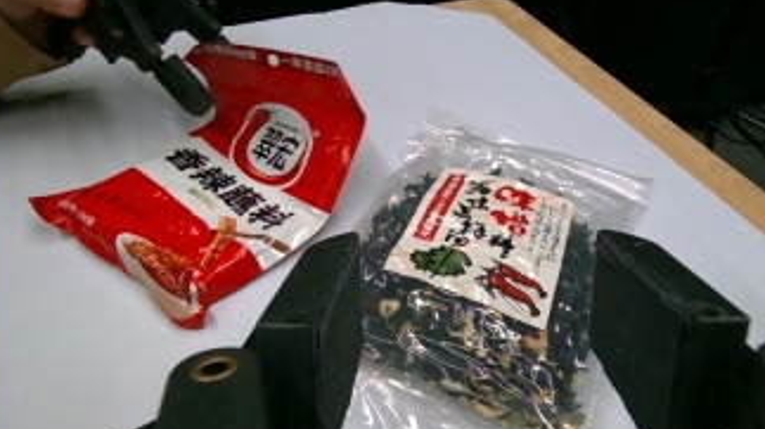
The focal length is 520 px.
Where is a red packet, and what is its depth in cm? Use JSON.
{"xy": [193, 219], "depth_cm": 33.6}
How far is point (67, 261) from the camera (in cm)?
32.1
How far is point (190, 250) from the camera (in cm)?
31.6
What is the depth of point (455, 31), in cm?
57.6
